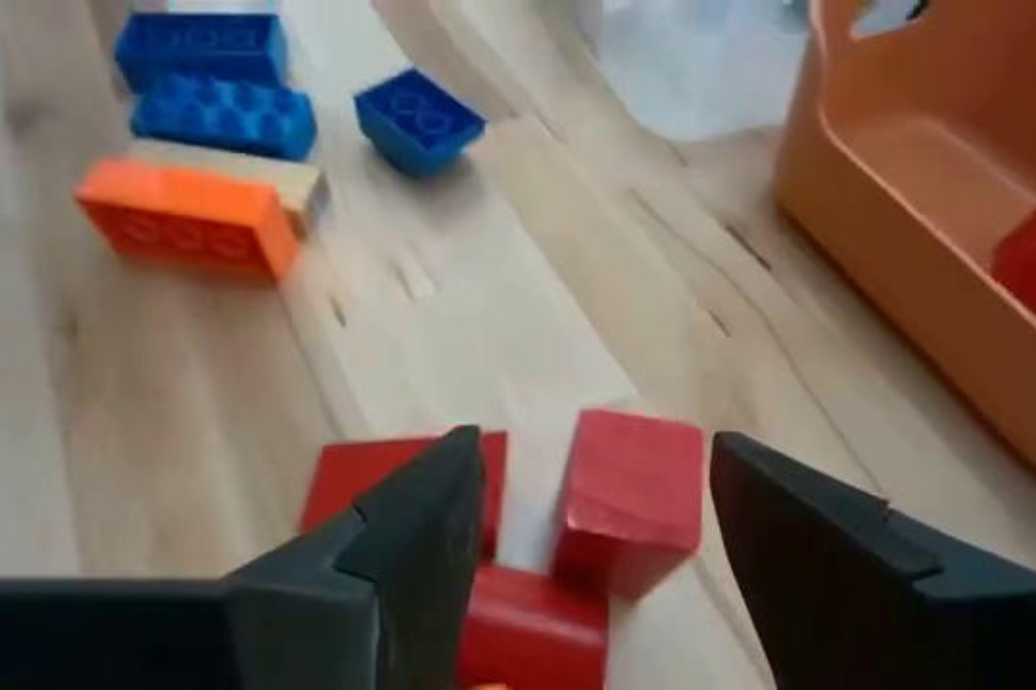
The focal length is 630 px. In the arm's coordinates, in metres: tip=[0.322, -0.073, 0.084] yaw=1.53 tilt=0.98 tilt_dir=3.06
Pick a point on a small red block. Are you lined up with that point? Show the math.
Small red block: at (534, 639)
Spot straight below the gripper: (589, 516)
Gap right in the image ~ -0.010 m
Gap up in the image ~ -0.017 m
Image right, in the arm's axes = (cos(yaw), sin(yaw)) = (cos(1.53), sin(1.53)) = (0.041, 0.999)
Image up, in the arm's axes = (-sin(yaw), cos(yaw)) = (-0.999, 0.041)
Move = gap right * image right + gap up * image up = -0.010 * (0.041, 0.999) + (-0.017) * (-0.999, 0.041) = (0.017, -0.011) m
New position = tip + move = (0.322, -0.073) + (0.017, -0.011) = (0.339, -0.084) m
Distance to move = sqrt(0.017**2 + (-0.011)**2) = 0.02025 m
Lined up (within 0.02 m)? 0.02025 >= 0.02, so no
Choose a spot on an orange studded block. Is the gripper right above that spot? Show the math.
Orange studded block: at (185, 219)
Spot straight below the gripper: (589, 516)
Gap right in the image ~ -0.132 m
Gap up in the image ~ 0.110 m
Image right, in the arm's axes = (cos(yaw), sin(yaw)) = (cos(1.53), sin(1.53)) = (0.041, 0.999)
Image up, in the arm's axes = (-sin(yaw), cos(yaw)) = (-0.999, 0.041)
Move = gap right * image right + gap up * image up = -0.132 * (0.041, 0.999) + 0.110 * (-0.999, 0.041) = (-0.115, -0.127) m
New position = tip + move = (0.322, -0.073) + (-0.115, -0.127) = (0.207, -0.200) m
Distance to move = sqrt((-0.115)**2 + (-0.127)**2) = 0.171 m
Lined up (within 0.02 m)? 0.171 >= 0.02, so no
